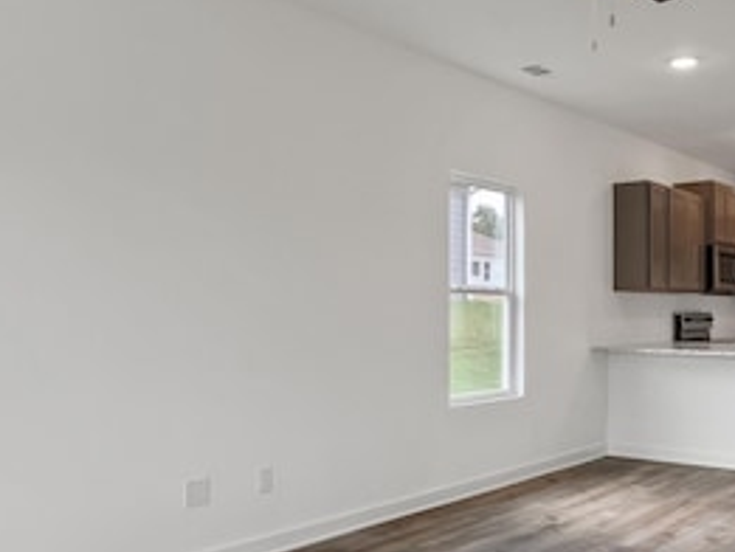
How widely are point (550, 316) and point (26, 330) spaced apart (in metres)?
3.94

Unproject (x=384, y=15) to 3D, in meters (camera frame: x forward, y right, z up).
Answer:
(4.55, 0.10, 1.38)

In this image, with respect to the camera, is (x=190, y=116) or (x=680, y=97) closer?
(x=190, y=116)

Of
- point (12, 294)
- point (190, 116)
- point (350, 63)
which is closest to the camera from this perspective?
point (12, 294)

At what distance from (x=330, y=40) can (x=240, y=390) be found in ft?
6.29

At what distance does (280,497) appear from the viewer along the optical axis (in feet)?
14.0

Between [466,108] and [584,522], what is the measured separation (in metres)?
2.69

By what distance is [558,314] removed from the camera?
6.35 m

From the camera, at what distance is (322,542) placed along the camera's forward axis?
4413 mm

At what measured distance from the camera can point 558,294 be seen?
6.36 meters

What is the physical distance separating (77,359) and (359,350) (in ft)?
5.46

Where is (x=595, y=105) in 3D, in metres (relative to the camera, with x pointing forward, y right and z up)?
(6.42, 1.76, 1.30)

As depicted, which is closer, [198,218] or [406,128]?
[198,218]

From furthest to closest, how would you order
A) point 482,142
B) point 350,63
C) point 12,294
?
1. point 482,142
2. point 350,63
3. point 12,294

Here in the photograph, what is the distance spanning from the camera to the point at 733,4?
423 centimetres

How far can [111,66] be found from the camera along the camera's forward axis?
11.9 ft

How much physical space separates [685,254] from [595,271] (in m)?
1.30

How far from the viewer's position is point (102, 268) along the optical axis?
11.8ft

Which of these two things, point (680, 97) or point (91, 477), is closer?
point (91, 477)

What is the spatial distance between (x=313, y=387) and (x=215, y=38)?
1.79 metres

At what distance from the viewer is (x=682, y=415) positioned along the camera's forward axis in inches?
257

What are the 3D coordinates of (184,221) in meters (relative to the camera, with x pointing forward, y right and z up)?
(3.90, -0.81, 0.24)

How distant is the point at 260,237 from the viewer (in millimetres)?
4227
